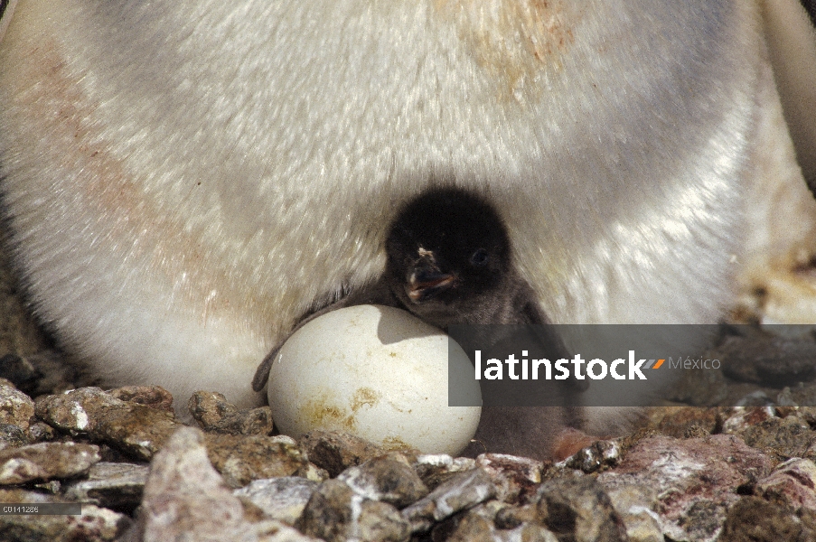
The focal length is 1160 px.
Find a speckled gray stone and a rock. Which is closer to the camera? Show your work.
Speckled gray stone: pixel (450, 499), depth: about 31.4 cm
Rock: pixel (107, 420), depth: about 36.6 cm
Depths: 31.4 < 36.6
Closer to the camera: speckled gray stone
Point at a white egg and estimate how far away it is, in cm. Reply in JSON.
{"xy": [373, 381], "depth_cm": 38.3}
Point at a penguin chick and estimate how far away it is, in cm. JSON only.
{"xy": [447, 271], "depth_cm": 39.7}
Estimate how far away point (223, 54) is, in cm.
37.9
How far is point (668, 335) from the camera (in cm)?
44.8
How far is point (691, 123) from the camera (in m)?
0.42
